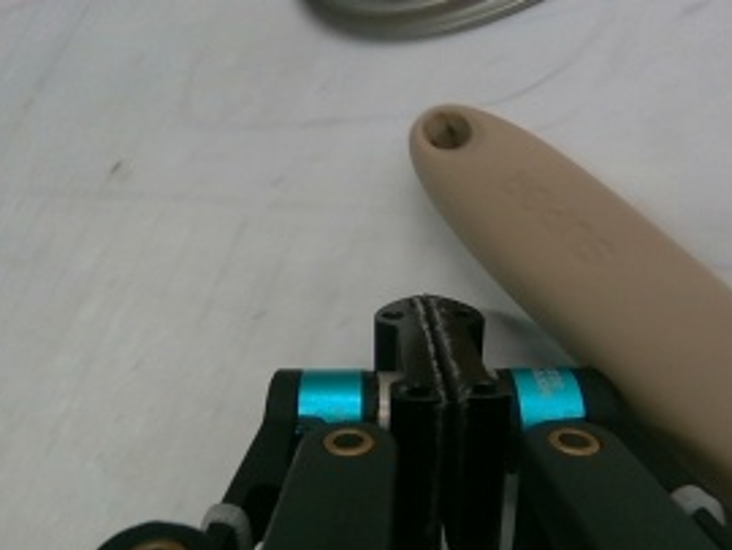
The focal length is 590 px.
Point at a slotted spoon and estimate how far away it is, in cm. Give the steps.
Pixel: (660, 326)
Opposite edges: (632, 400), (727, 290)
Apparent size = sqrt((727 - 632)^2 + (400 - 290)^2) = 145 px
Actual size ≈ 1.9 cm
Distance = focal length * actual size / apparent size = 590 * 1.9 / 145 = 7.7 cm
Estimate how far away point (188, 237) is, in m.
0.17
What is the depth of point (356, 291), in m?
0.13
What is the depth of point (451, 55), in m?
0.14
